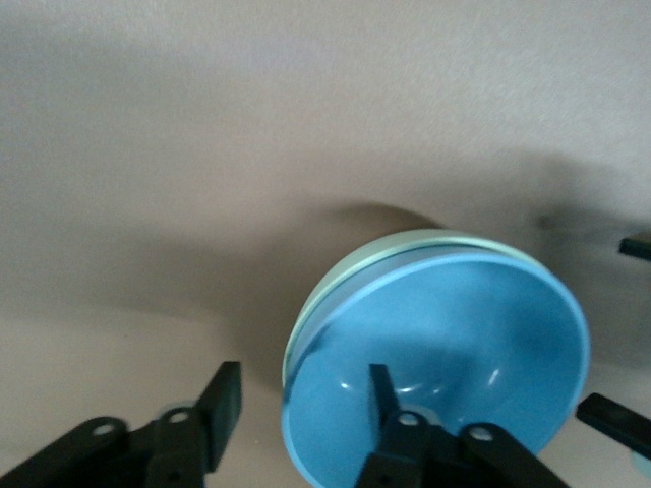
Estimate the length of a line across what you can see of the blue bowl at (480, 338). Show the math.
Actual size ~ 12.1 cm
Edges: (284, 385), (586, 331)
Apparent size = sqrt((586 - 284)**2 + (385 - 331)**2) = 307 px
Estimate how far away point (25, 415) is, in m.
0.241
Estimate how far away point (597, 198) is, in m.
0.207
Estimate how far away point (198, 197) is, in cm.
19.6
